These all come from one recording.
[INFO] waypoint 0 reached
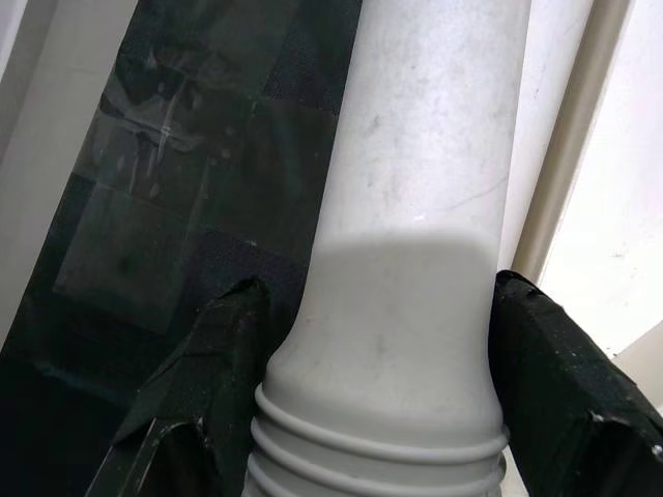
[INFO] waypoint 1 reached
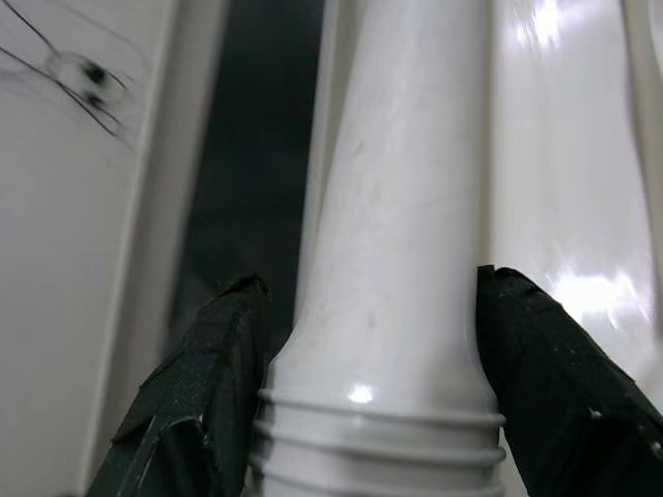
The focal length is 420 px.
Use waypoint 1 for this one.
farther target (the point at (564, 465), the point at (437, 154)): The point at (437, 154).
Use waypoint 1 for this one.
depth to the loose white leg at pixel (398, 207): 3 inches.
